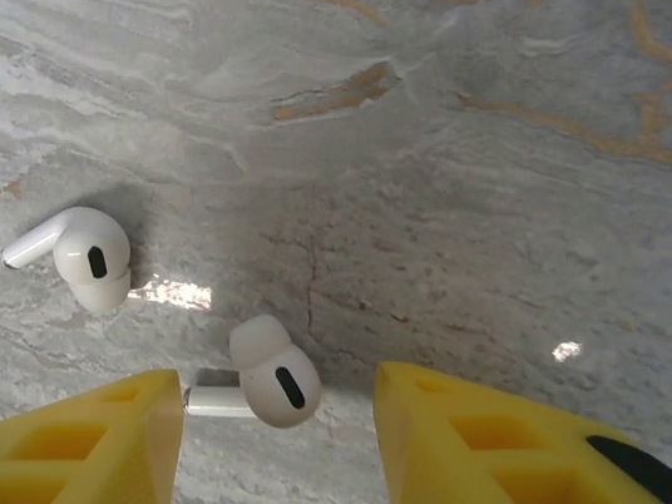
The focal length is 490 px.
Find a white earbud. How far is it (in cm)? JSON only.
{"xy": [90, 247], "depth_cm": 9.8}
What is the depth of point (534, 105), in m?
0.084
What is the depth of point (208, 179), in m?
0.102
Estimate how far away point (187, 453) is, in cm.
11.9
